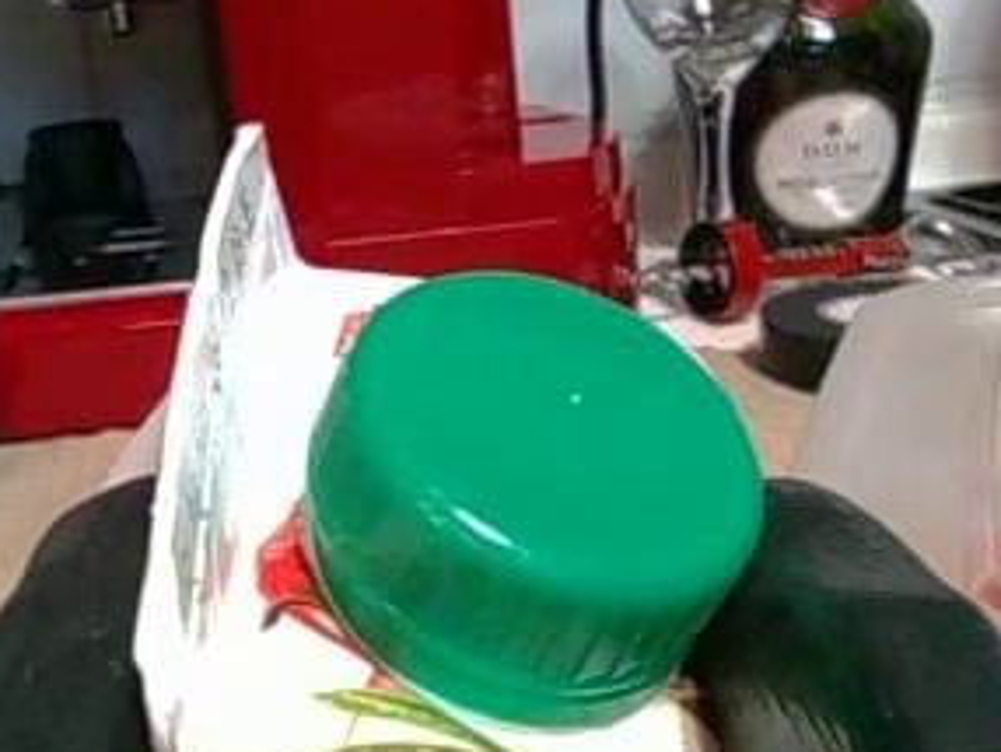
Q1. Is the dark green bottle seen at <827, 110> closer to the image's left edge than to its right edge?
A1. no

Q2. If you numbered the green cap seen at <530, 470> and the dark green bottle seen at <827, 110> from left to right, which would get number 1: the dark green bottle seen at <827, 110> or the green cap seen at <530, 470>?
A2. the green cap

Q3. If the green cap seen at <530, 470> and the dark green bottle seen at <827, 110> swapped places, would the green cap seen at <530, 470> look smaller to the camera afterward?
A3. yes

